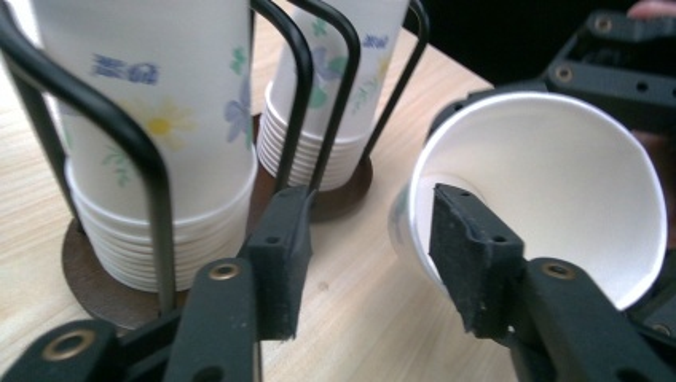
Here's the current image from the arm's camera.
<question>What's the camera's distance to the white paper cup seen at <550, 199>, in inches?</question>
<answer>5.0 inches</answer>
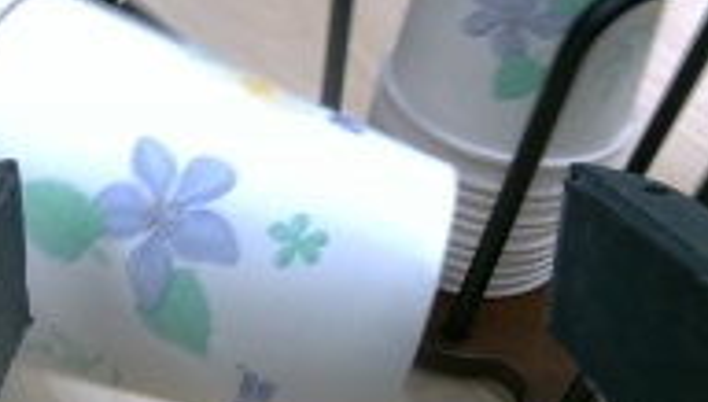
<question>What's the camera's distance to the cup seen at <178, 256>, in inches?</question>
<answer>4.8 inches</answer>
